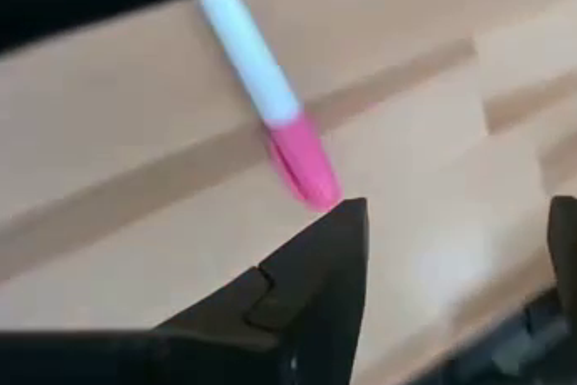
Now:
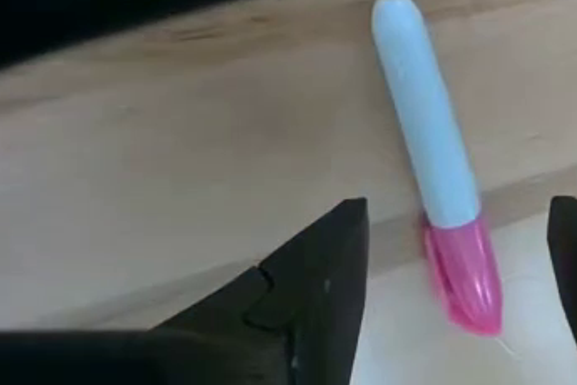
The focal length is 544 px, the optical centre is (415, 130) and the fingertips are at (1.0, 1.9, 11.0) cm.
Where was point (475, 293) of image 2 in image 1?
[315, 182]
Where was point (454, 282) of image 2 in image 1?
[298, 175]
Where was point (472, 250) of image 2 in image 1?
[302, 145]
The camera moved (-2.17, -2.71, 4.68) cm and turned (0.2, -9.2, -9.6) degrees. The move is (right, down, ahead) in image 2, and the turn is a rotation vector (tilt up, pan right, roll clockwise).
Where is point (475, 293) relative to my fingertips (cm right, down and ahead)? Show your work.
Same point in image 1: (315, 182)
Lens distortion: small
With the camera's turn undone = (315, 182) rotated by (-0.2, 9.2, 9.6) degrees = (396, 173)
Shift in y = 173 - 293 = -120 px
Pixels from centre = 173 - 130 = 43 px
Depth = (focal length · move down - pixels from centre · move ahead) / shift = (544 · (-2.71) - 43 · 4.68) / (-120) = (-1474.24 - 201.24) / (-120) = -1675.48 / (-120) = 14.0 cm
Right of the camera = (x - centre x) · depth / focal length = (475 - 415) · 14.0 / 544 = 1.5 cm
Down from the camera = (y - centre y) · depth / focal length = (293 - 130) · 14.0 / 544 = 4.2 cm
Offset = (right, down, depth) - fingertips = (1.5, 4.2, 14.0) - (1.0, 1.9, 11.0) = (0.5, 2.3, 3.0) cm
Is that point where the fingertips would close? no
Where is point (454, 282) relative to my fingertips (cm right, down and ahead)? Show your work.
Same point in image 1: (298, 175)
Lens distortion: small
With the camera's turn undone = (298, 175) rotated by (-0.2, 9.2, 9.6) degrees = (381, 163)
Shift in y = 163 - 282 = -119 px
Pixels from centre = 163 - 130 = 33 px
Depth = (focal length · move down - pixels from centre · move ahead) / shift = (544 · (-2.71) - 33 · 4.68) / (-119) = (-1474.24 - 154.44) / (-119) = -1628.68 / (-119) = 13.7 cm
Right of the camera = (x - centre x) · depth / focal length = (454 - 415) · 13.7 / 544 = 1.0 cm
Down from the camera = (y - centre y) · depth / focal length = (282 - 130) · 13.7 / 544 = 3.8 cm
Offset = (right, down, depth) - fingertips = (1.0, 3.8, 13.7) - (1.0, 1.9, 11.0) = (0.0, 1.9, 2.7) cm
Is that point where the fingertips would close? no
